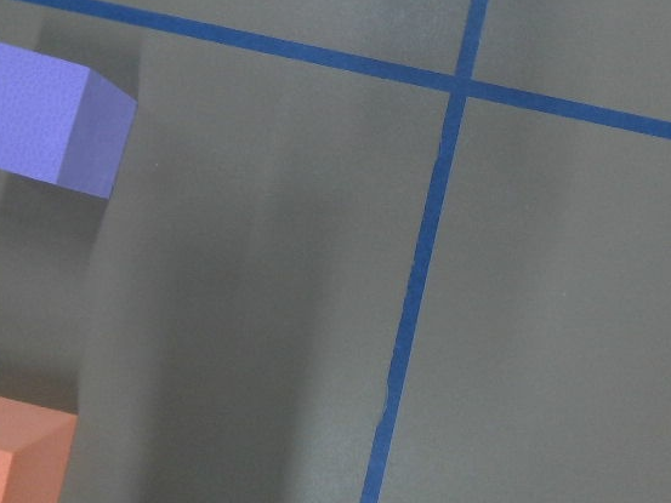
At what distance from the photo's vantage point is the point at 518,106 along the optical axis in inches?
12.97

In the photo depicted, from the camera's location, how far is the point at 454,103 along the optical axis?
33.1 centimetres

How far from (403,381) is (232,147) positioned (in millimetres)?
172

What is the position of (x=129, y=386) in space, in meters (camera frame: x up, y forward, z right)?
(-0.079, 0.335, -0.121)

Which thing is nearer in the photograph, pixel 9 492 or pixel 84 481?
pixel 9 492

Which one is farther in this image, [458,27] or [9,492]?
[458,27]

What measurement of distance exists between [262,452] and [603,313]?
217mm

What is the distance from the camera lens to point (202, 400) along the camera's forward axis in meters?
0.334

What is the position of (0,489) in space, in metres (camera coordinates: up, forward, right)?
(-0.113, 0.273, -0.159)

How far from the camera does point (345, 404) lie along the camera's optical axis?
13.06 inches

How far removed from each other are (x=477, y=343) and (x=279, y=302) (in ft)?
0.391

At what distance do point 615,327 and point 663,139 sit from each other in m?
0.116

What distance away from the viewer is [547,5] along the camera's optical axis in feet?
1.080

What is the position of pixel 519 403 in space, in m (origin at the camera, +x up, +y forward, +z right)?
(-0.089, 0.328, 0.108)

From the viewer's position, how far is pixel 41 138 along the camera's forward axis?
0.278 m

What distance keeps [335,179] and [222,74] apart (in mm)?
92

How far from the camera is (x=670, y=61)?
12.86 inches

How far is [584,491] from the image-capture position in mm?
327

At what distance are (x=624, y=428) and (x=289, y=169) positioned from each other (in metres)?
0.250

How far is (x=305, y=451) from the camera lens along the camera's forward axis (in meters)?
0.332
